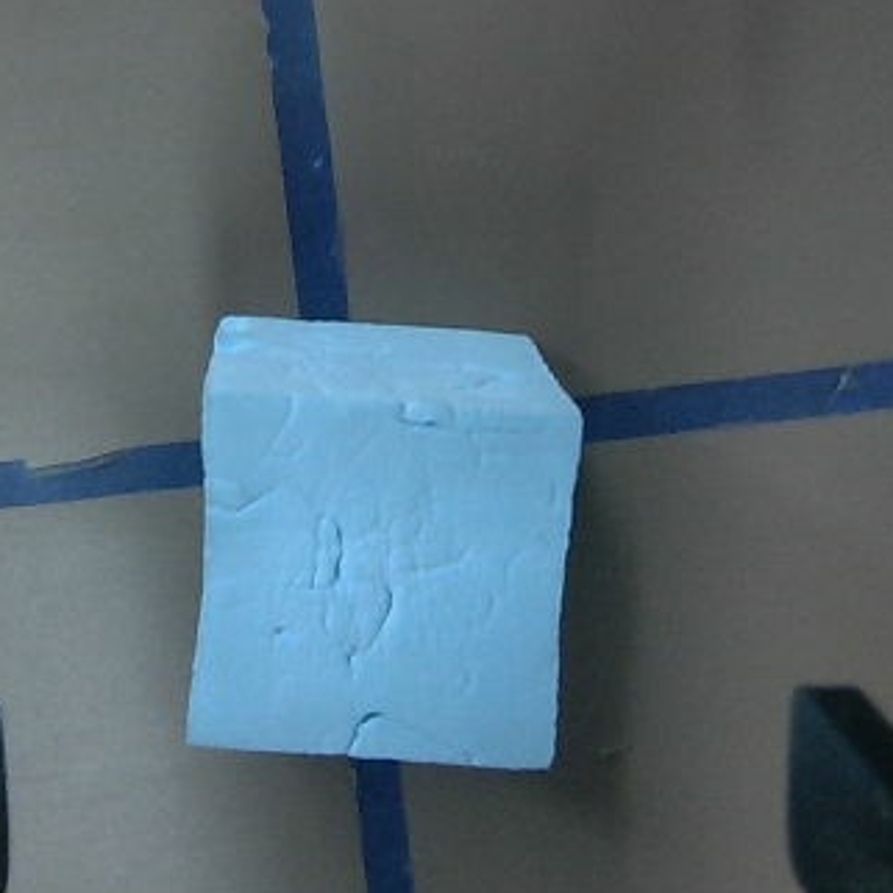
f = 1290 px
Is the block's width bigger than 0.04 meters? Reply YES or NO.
YES
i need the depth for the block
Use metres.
0.198 meters
